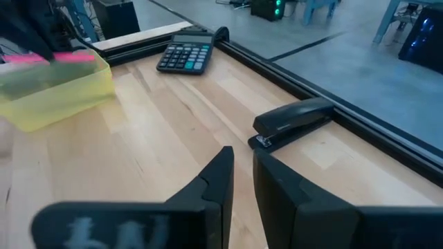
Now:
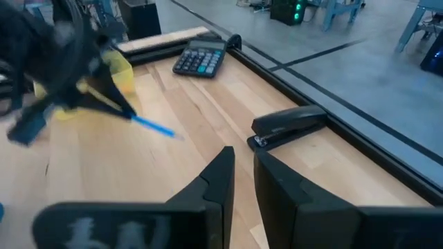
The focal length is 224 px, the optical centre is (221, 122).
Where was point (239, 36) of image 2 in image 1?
[226, 28]
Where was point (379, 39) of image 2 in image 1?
[358, 31]
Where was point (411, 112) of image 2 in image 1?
[394, 100]
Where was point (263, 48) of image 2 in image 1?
[246, 44]
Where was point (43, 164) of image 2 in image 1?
[2, 188]
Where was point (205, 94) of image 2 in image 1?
[195, 93]
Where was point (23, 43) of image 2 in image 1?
moved
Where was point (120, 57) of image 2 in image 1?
[96, 57]
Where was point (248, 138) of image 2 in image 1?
[249, 139]
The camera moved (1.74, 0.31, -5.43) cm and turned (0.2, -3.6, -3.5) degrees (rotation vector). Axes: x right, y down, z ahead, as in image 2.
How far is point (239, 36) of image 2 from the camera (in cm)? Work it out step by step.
Match in image 1: (226, 28)
Lens distortion: small
With the camera's turn undone = (226, 28) rotated by (-0.2, 3.6, 3.5) degrees = (246, 29)
Parallax in x = 246 - 239 = 7 px, too small to triangulate
Depth ≈ 72.6 cm
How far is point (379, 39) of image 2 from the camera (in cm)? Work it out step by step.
Match in image 1: (358, 31)
Lens distortion: small
With the camera's turn undone = (358, 31) rotated by (-0.2, 3.6, 3.5) degrees = (384, 37)
Parallax in x = 384 - 379 = 5 px, too small to triangulate
Depth ≈ 309.8 cm
